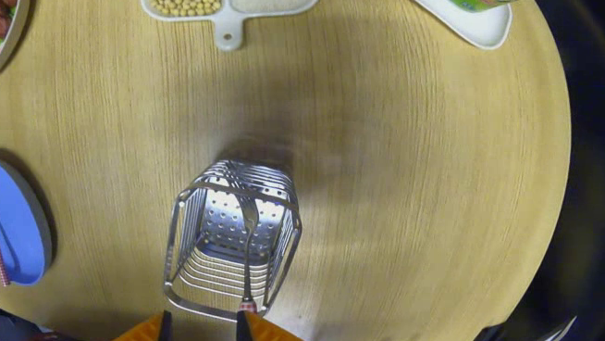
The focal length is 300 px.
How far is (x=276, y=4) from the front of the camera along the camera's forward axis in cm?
21.8

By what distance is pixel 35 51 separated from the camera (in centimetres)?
21.9

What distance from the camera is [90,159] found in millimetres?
255

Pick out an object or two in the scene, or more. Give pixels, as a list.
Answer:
- wire cutlery holder (233, 237)

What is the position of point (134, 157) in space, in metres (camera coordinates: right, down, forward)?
(-0.157, -0.016, 0.256)

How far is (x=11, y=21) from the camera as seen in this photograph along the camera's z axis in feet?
0.626

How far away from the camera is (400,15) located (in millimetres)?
228

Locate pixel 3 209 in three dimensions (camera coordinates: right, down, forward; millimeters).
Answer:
(-396, 55, 258)

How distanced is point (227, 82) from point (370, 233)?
0.201 meters

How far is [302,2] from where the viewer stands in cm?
21.9

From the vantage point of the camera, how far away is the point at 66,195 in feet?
0.861

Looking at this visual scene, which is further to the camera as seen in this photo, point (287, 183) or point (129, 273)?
point (129, 273)

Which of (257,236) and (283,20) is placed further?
(257,236)

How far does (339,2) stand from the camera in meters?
0.225

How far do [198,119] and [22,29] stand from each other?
0.276 m

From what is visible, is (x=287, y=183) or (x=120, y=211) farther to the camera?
(x=120, y=211)

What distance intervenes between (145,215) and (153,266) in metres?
0.070

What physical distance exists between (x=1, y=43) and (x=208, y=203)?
36.1 centimetres
